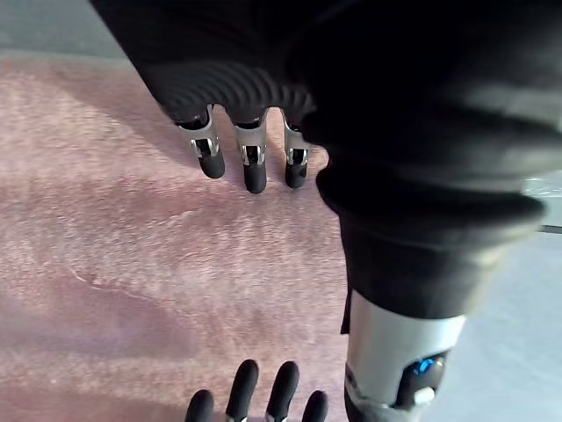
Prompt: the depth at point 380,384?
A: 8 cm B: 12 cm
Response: A

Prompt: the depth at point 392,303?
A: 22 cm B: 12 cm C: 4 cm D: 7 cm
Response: D

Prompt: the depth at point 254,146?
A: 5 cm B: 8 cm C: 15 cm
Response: C

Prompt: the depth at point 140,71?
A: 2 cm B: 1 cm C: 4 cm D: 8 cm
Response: D

